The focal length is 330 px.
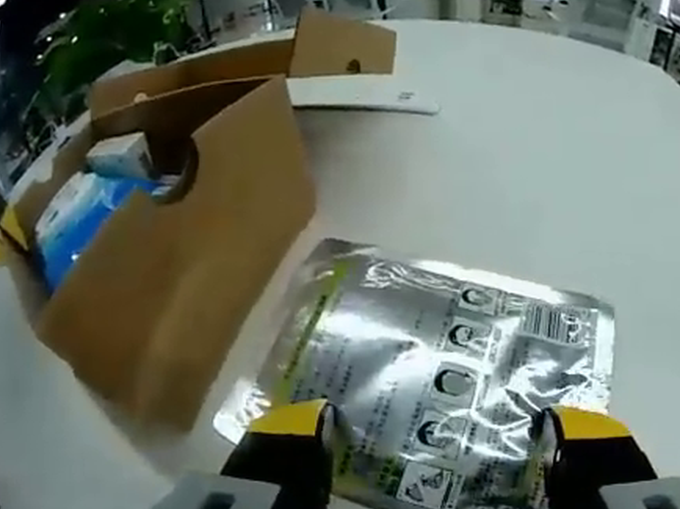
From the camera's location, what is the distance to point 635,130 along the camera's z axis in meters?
0.228

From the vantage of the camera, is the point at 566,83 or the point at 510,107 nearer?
the point at 510,107

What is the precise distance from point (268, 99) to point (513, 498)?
203 millimetres

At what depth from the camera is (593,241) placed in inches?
6.00

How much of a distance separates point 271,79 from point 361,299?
120 mm

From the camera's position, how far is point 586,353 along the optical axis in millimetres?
114

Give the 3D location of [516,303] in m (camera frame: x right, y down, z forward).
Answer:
(0.083, 0.024, 0.141)

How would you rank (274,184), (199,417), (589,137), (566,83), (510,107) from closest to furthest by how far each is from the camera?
(199,417)
(274,184)
(589,137)
(510,107)
(566,83)

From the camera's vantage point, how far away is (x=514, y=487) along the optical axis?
0.088 meters

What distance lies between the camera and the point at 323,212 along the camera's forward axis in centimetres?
21.4

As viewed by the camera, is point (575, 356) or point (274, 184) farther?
point (274, 184)

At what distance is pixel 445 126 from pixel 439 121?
0.011 metres

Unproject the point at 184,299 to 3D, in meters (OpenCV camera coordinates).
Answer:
(-0.068, 0.018, 0.131)

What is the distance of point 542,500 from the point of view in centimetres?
8.1

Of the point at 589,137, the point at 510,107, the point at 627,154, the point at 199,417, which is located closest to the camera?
the point at 199,417

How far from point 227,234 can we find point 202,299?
0.032 metres

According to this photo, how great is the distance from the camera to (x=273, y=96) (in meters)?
0.151

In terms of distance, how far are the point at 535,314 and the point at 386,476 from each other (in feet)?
0.330

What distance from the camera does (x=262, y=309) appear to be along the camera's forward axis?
172mm

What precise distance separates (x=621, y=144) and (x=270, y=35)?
1.003 m

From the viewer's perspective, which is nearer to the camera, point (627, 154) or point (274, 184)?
point (274, 184)

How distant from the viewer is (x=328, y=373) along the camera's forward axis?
0.140m

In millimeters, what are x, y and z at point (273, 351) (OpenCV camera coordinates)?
(-34, 46, 154)
